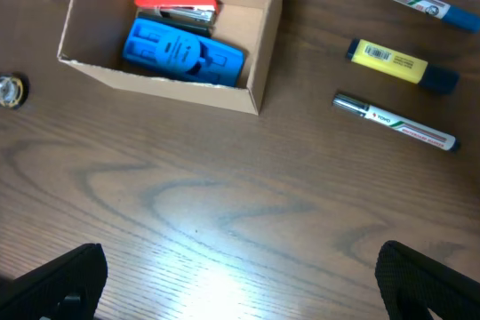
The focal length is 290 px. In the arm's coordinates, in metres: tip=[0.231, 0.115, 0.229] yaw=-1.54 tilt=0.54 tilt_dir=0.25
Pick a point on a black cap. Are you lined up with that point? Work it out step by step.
Black cap: pixel (439, 80)
Where the gripper would land: (266, 210)
Gap right in the image ≈ 0.183 m
Gap up in the image ≈ 0.138 m
Image right, in the arm's axes = (cos(yaw), sin(yaw)) = (cos(-1.54), sin(-1.54)) = (0.031, -1.000)
Image up, in the arm's axes = (-sin(yaw), cos(yaw)) = (1.000, 0.031)
Move = gap right · image right + gap up · image up = 0.183 · (0.031, -1.000) + 0.138 · (1.000, 0.031) = (0.144, -0.179) m
Goal = tip + move = (0.231, 0.115) + (0.144, -0.179) = (0.375, -0.064) m
Length of the move = √(0.144² + (-0.179)²) = 0.230 m
Lined up (within 0.02 m)? 0.230 ≥ 0.02, so no
